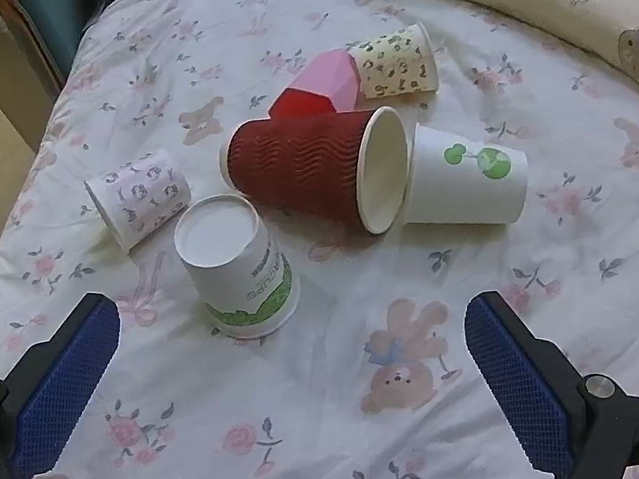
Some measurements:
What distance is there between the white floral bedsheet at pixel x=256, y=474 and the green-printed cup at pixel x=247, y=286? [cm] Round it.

around 11 cm

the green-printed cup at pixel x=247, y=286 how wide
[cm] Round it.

around 5 cm

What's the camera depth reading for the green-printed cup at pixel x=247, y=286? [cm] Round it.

around 24 cm

